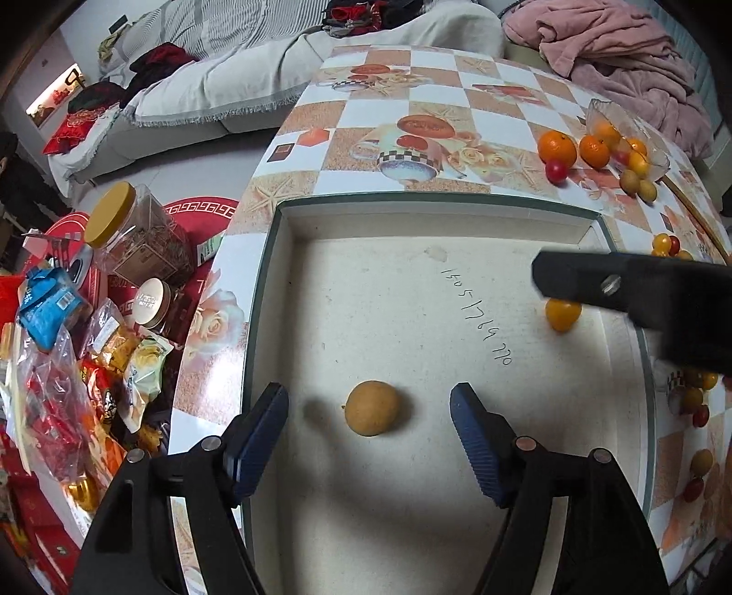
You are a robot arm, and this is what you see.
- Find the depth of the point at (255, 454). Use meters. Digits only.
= 0.077
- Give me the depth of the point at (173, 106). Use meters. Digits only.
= 0.686
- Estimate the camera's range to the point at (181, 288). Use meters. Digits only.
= 0.391
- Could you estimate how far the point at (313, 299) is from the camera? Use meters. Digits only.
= 0.157
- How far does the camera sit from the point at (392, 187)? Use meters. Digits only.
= 0.190
